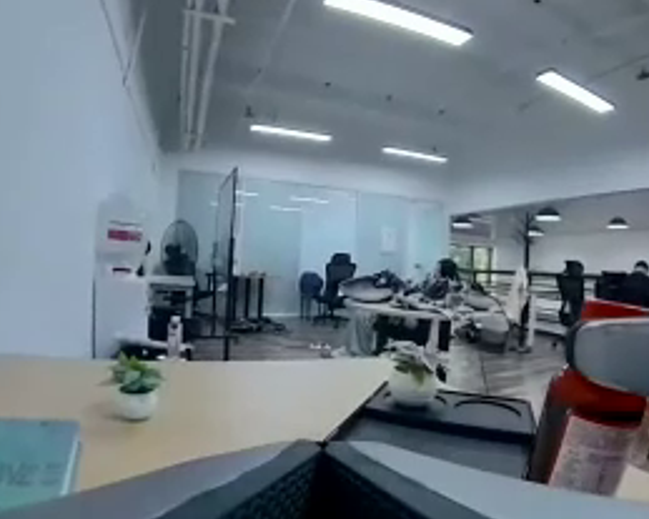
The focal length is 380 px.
What's the depth of the surface at x=367, y=289 in this frame? -> 2.60 meters
I wonder if the surface at x=48, y=109 is further away from the camera than the surface at x=409, y=392. Reply YES or NO. -> YES
Tell me if the surface at x=68, y=214 is nearer to the camera than 1 meter. Reply YES or NO. -> NO
Camera-to-surface at x=442, y=21 range? -> 2.53 meters
Please tell me the depth of the surface at x=474, y=26 as seen from the camera. -> 3.64 meters
How far apart are the surface at x=474, y=26 and the surface at x=409, y=392 in real space, point to point? -> 4.50 meters
